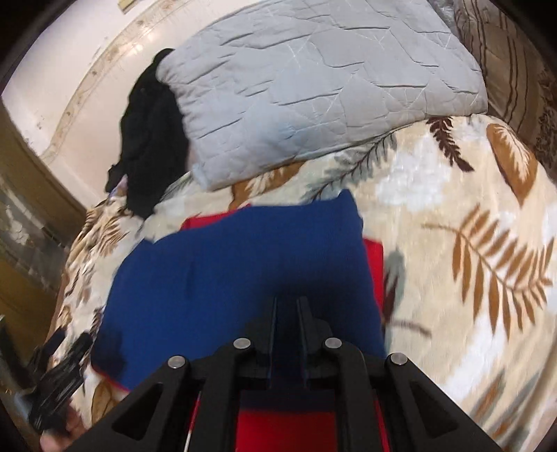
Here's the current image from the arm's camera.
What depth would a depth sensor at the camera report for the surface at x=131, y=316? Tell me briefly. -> The depth of the surface at x=131, y=316 is 0.221 meters.
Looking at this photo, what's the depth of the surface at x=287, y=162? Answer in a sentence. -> The surface at x=287, y=162 lies at roughly 0.295 meters from the camera.
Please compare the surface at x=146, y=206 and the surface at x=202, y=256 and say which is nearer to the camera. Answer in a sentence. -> Of the surface at x=146, y=206 and the surface at x=202, y=256, nearest the camera position is the surface at x=202, y=256.
